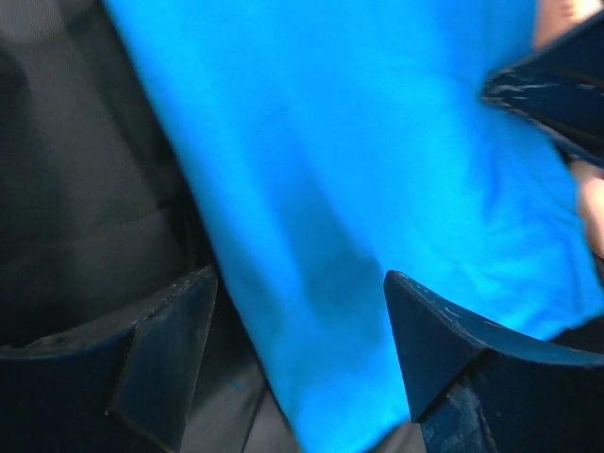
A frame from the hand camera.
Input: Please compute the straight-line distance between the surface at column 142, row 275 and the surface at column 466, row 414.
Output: approximately 122 mm
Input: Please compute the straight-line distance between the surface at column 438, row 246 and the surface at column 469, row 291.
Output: approximately 33 mm
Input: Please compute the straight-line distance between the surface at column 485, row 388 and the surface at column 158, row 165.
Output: approximately 142 mm
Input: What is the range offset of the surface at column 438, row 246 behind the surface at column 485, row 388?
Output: approximately 113 mm
